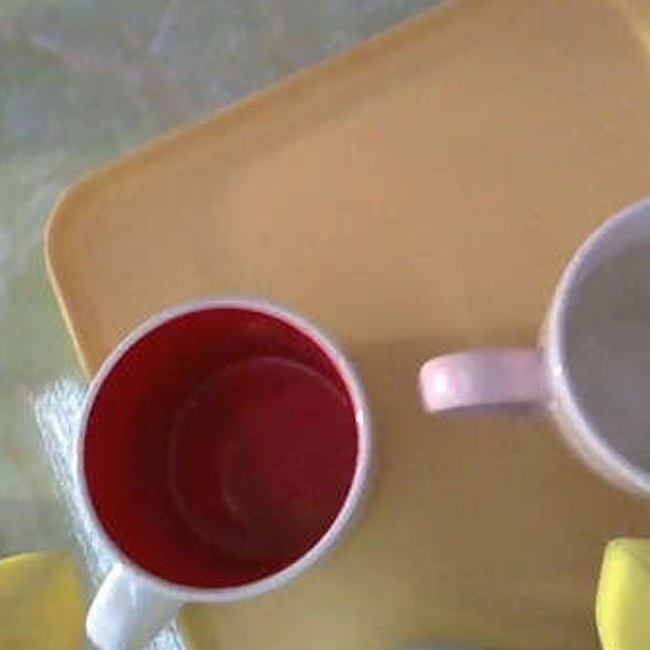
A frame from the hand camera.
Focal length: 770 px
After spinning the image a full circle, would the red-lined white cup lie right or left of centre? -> left
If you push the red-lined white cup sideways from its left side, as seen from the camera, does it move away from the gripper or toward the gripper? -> toward the gripper
